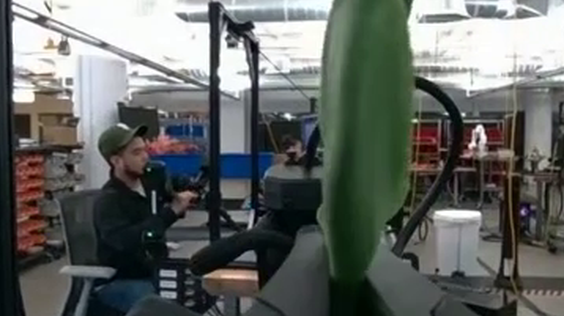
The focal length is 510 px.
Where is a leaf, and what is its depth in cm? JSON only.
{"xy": [366, 87], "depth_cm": 7.6}
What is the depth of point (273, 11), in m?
4.87
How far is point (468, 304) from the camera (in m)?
2.42
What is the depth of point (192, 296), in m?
2.10
